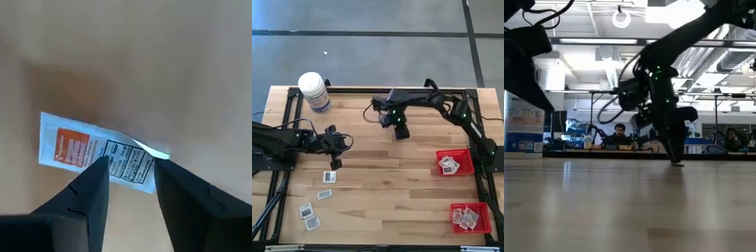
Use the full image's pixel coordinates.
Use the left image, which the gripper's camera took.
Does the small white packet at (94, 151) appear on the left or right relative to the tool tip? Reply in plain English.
Left!
